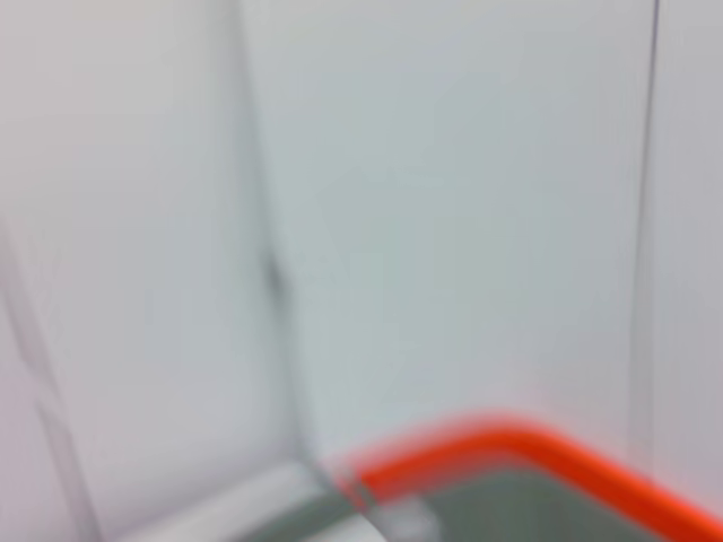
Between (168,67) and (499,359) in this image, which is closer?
(499,359)

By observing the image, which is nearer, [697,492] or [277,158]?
[697,492]

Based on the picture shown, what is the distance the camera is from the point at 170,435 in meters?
0.72

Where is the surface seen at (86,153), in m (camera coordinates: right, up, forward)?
(-0.248, 0.105, 0.607)

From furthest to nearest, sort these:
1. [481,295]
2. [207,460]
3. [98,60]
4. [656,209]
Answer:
[207,460]
[98,60]
[481,295]
[656,209]

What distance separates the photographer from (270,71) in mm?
621

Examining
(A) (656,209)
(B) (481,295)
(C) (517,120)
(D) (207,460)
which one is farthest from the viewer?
(D) (207,460)

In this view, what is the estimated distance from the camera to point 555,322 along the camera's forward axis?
415 millimetres

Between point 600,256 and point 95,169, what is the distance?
447 mm

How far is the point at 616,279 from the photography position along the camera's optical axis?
373mm

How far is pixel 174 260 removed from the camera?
2.206ft

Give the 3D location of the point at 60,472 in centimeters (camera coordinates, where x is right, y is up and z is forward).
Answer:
(-30.4, -19.7, 68.0)

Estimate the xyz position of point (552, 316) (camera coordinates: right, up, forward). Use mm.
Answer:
(112, -27, 416)

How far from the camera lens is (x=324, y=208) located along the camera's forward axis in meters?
0.63

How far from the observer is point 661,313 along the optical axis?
0.36 meters

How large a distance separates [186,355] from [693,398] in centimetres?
50.2

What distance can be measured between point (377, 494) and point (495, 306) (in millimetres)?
146

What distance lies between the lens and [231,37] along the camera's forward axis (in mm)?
631

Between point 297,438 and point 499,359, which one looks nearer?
point 499,359

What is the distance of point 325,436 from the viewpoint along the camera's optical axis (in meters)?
0.74

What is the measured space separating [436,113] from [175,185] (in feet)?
0.96

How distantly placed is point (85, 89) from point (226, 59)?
0.13 meters

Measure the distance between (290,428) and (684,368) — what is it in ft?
1.69
